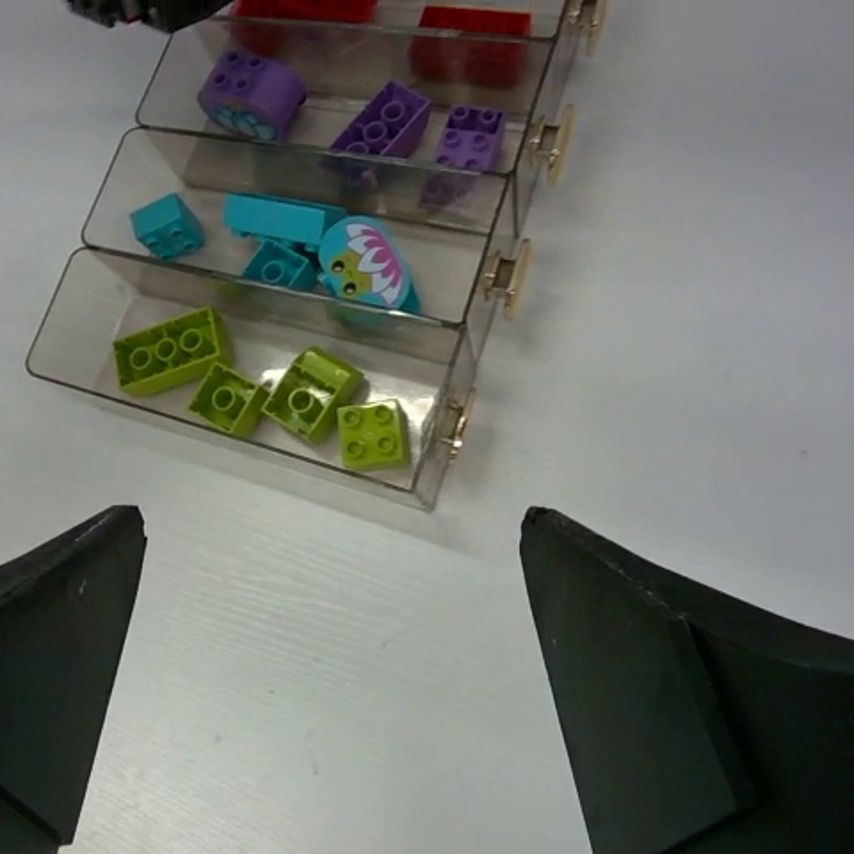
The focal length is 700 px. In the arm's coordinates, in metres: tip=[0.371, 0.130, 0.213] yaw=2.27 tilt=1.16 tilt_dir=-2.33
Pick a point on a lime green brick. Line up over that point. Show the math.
Lime green brick: at (162, 356)
Where the gripper would land: (445, 588)
Gap right in the image ~ -0.151 m
Gap up in the image ~ 0.131 m
Image right, in the arm's axes = (cos(yaw), sin(yaw)) = (cos(2.27), sin(2.27)) = (-0.644, 0.765)
Image up, in the arm's axes = (-sin(yaw), cos(yaw)) = (-0.765, -0.644)
Move = gap right * image right + gap up * image up = -0.151 * (-0.644, 0.765) + 0.131 * (-0.765, -0.644) = (-0.003, -0.200) m
Goal = tip + move = (0.371, 0.130) + (-0.003, -0.200) = (0.368, -0.070) m
Length of the move = sqrt((-0.003)**2 + (-0.200)**2) = 0.200 m
Already lined up (within 0.02 m)? 0.200 >= 0.02, so no
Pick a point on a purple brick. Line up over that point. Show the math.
Purple brick: at (253, 96)
Where the gripper would land: (445, 588)
Gap right in the image ~ -0.092 m
Gap up in the image ~ 0.280 m
Image right, in the arm's axes = (cos(yaw), sin(yaw)) = (cos(2.27), sin(2.27)) = (-0.644, 0.765)
Image up, in the arm's axes = (-sin(yaw), cos(yaw)) = (-0.765, -0.644)
Move = gap right * image right + gap up * image up = -0.092 * (-0.644, 0.765) + 0.280 * (-0.765, -0.644) = (-0.155, -0.251) m
Goal = tip + move = (0.371, 0.130) + (-0.155, -0.251) = (0.216, -0.121) m
Length of the move = sqrt((-0.155)**2 + (-0.251)**2) = 0.295 m
Already lined up (within 0.02 m)? 0.295 >= 0.02, so no
